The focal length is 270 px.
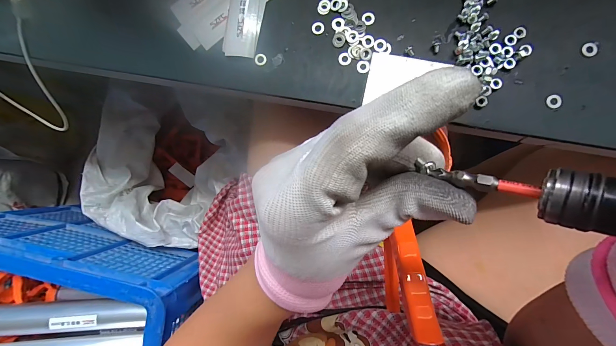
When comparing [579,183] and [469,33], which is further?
[469,33]

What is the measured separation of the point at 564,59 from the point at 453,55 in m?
0.099

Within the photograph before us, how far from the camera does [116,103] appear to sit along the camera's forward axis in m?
0.559

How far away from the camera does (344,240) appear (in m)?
0.124

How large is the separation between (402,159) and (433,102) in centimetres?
4.0

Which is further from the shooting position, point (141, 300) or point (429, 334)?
point (141, 300)

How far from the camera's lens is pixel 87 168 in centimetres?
56.5

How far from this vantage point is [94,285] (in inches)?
14.60

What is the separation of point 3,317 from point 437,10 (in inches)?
32.96

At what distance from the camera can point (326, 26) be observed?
0.267m

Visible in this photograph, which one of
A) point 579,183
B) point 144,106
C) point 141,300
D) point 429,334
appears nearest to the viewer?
point 579,183

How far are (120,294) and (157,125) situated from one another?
0.365 m

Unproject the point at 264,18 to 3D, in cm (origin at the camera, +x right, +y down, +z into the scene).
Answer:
(-4.4, -15.3, 27.2)

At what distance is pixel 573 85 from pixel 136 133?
69.3 centimetres

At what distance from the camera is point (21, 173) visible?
77.5cm

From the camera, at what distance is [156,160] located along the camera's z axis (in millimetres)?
659

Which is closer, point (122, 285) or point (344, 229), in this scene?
point (344, 229)

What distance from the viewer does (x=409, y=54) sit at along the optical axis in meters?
0.257

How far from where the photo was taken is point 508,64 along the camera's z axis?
9.77 inches

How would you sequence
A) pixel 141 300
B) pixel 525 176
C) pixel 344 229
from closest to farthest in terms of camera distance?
pixel 344 229, pixel 141 300, pixel 525 176

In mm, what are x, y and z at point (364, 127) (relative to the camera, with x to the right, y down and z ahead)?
(18, -14, 86)

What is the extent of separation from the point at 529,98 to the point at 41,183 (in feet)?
3.865

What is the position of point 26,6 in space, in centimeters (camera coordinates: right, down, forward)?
(-29.4, -17.4, 28.6)
